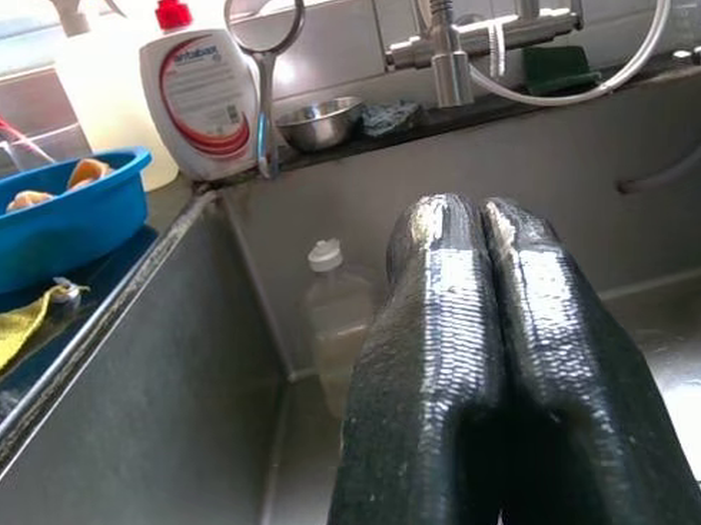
Operator: How wide must the gripper open to fit around the steel bowl? In mm, please.
Robot: 76
Operator: For this image, determine the depth of the steel bowl. In mm, please.
Robot: 522
